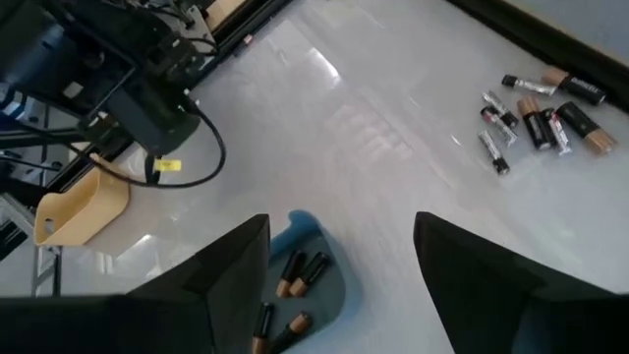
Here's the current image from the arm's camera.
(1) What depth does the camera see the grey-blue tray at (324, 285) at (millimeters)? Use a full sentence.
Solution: The camera is separated from the grey-blue tray at (324, 285) by 314 mm.
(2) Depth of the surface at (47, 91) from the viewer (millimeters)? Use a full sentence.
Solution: The surface at (47, 91) appears at a camera distance of 261 mm.
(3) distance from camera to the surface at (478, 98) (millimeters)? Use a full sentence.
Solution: The estimated depth of the surface at (478, 98) from the camera is 316 mm.
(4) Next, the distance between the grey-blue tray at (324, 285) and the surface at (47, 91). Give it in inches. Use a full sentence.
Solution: The 3D distance between the grey-blue tray at (324, 285) and the surface at (47, 91) comes to 11.6 in.
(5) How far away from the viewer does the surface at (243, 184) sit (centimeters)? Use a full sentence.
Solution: The camera sees the surface at (243, 184) at a depth of 42.5 cm.
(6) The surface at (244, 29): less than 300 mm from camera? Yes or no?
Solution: no
